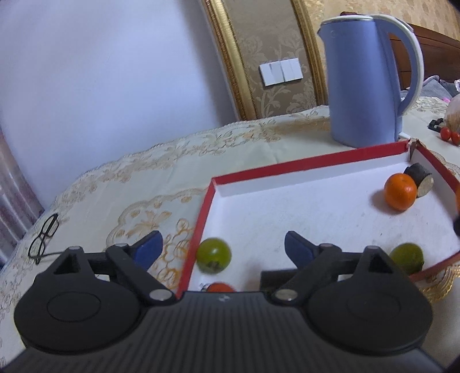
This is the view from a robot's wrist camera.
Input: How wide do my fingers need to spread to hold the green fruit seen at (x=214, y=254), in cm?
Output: around 3.4cm
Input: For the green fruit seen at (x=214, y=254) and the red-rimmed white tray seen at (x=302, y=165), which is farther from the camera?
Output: the red-rimmed white tray
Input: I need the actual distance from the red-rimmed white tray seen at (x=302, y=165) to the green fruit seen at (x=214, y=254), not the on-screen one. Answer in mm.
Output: around 166mm
